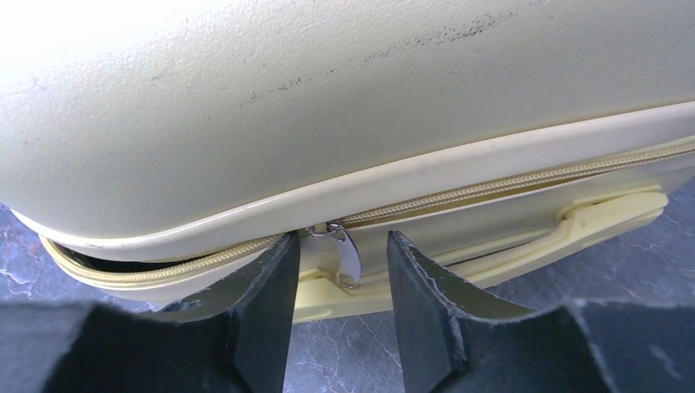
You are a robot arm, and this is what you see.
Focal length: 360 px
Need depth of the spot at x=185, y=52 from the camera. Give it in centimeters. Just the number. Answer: 7.9
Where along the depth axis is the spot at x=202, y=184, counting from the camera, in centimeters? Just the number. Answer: 10.7
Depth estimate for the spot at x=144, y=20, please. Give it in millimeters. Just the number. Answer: 75
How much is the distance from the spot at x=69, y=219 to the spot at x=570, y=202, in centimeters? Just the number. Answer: 20.1
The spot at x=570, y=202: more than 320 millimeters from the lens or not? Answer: no
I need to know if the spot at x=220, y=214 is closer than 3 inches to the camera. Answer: no
